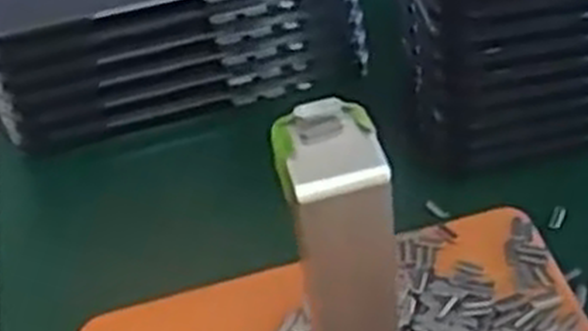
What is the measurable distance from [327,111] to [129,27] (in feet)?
0.627

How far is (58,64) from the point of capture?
1.487 ft

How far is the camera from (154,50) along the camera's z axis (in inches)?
17.99

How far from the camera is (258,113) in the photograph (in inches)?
18.93

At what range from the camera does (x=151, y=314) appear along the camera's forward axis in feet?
1.270

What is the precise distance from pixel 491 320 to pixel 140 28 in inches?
7.79

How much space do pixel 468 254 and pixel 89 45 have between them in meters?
0.186

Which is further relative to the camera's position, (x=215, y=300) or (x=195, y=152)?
(x=195, y=152)

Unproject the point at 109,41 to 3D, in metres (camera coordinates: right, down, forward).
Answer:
(-0.077, -0.053, 0.453)

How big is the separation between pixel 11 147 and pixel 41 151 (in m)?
0.012

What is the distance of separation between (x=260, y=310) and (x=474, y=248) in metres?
0.083

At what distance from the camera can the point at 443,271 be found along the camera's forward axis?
0.380 meters

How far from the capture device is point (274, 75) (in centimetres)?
47.2

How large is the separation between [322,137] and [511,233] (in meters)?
0.138

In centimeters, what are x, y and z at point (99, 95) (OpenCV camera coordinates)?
(-8.3, -3.1, 46.4)

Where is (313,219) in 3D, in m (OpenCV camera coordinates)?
(0.006, 0.014, 0.277)

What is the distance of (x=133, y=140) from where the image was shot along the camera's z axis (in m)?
0.478

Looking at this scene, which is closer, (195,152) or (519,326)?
(519,326)

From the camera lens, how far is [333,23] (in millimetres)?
466

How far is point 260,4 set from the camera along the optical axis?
0.447m
